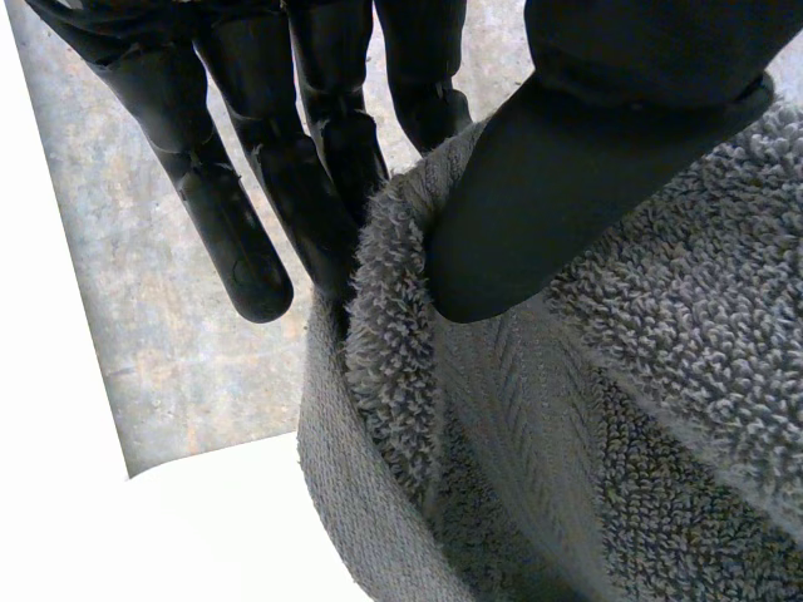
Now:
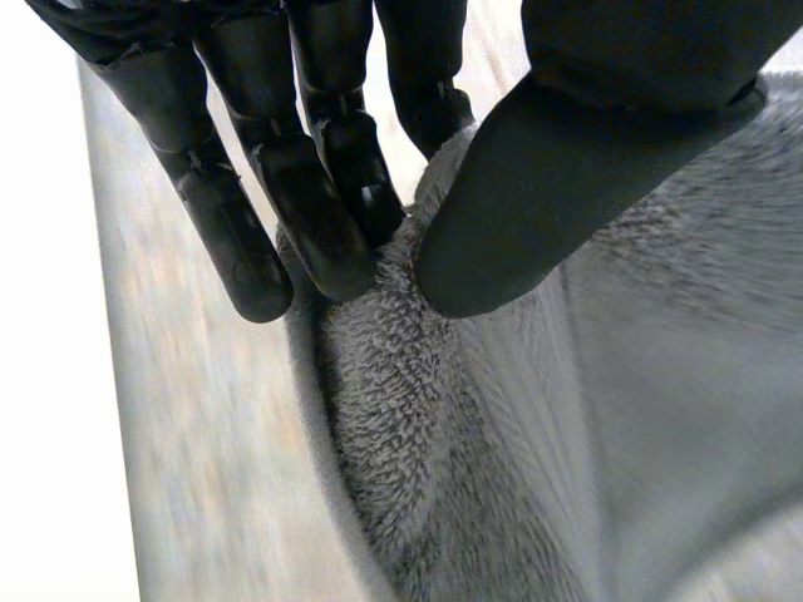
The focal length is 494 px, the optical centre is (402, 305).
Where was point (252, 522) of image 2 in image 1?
[159, 215]
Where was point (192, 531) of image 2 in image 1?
[109, 217]
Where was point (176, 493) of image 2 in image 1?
[93, 187]
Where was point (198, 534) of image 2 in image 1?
[115, 220]
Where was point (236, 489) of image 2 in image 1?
[145, 189]
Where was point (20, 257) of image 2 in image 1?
out of view
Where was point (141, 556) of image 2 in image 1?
[68, 231]
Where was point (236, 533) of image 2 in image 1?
[146, 222]
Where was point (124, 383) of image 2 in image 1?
[36, 88]
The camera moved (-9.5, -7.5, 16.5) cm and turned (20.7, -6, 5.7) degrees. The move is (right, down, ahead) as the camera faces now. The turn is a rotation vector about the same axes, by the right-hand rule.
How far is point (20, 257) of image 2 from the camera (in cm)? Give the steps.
In image 1: out of view, so can't triangulate
Depth: about 52.5 cm
